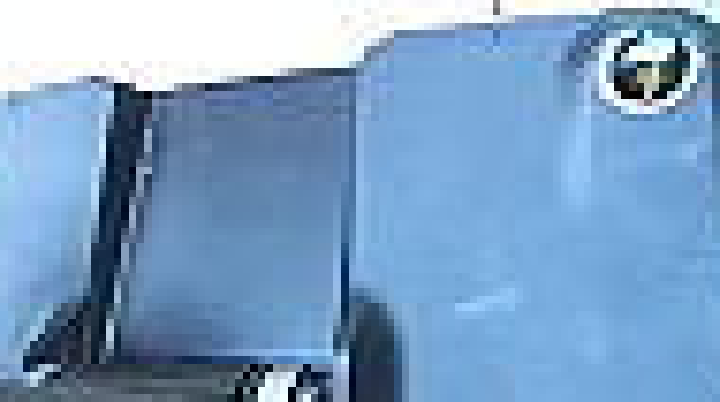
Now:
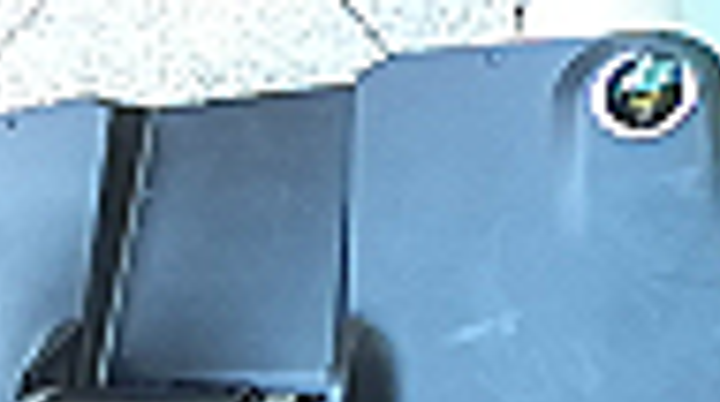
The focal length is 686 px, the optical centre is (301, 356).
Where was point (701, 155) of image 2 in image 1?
[705, 128]
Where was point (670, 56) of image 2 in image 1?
[671, 33]
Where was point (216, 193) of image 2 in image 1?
[220, 173]
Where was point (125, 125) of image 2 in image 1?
[128, 106]
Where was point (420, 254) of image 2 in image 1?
[424, 229]
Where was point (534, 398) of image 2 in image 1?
[537, 371]
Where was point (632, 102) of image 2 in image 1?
[636, 78]
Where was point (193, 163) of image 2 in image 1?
[197, 143]
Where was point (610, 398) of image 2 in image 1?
[613, 371]
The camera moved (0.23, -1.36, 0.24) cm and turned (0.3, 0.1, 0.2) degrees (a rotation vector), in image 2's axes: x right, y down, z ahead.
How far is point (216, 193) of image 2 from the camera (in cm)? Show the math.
Same point in image 1: (220, 173)
Lens distortion: small
Without the rotation = (220, 173) rotated by (-0.3, -0.1, -0.2) degrees = (218, 177)
Disparity in y = 177 - 193 = -16 px
Pixels from centre = 177 - 356 = -179 px
Depth = (focal length · move down - pixels from centre · move ahead) / disparity = (686 · (-1.36) - (-179) · 0.24) / (-16) = (-932.96 - (-42.96)) / (-16) = -890 / (-16) = 55.6 cm
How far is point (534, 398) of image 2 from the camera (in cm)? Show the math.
Same point in image 1: (537, 371)
Lens distortion: small
Without the rotation = (537, 371) rotated by (-0.3, -0.1, -0.2) degrees = (536, 374)
Disparity in y = 374 - 398 = -24 px
Pixels from centre = 374 - 356 = 18 px
Depth = (focal length · move down - pixels from centre · move ahead) / disparity = (686 · (-1.36) - 18 · 0.24) / (-24) = (-932.96 - 4.32) / (-24) = -937.28 / (-24) = 39.1 cm
